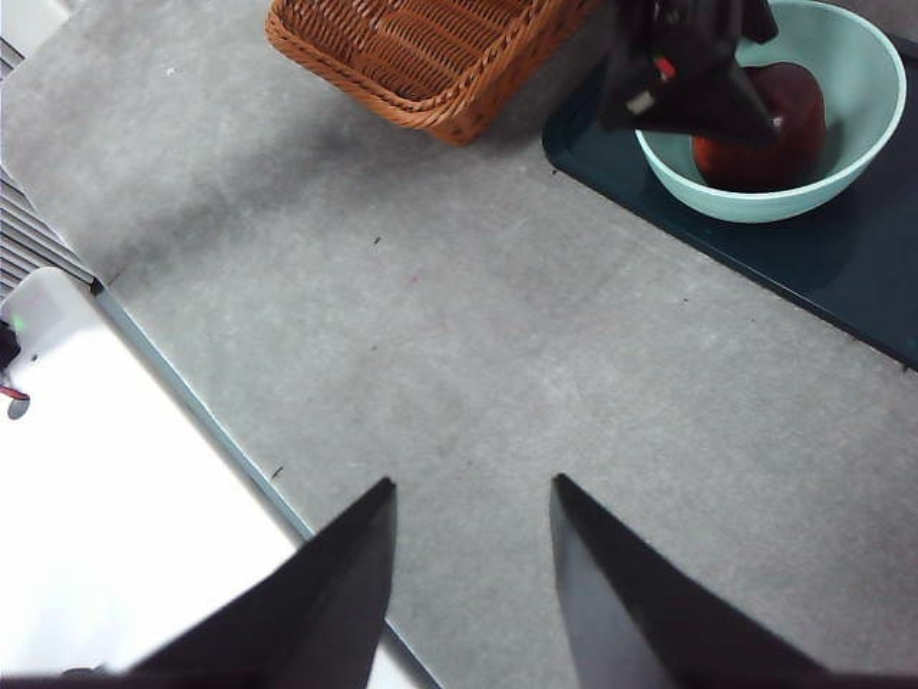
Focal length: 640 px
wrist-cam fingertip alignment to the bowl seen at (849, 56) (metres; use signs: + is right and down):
[0.19, -0.09]
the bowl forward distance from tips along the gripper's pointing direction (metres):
0.25
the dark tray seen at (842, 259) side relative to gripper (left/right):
right
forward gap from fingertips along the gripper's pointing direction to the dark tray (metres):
0.21
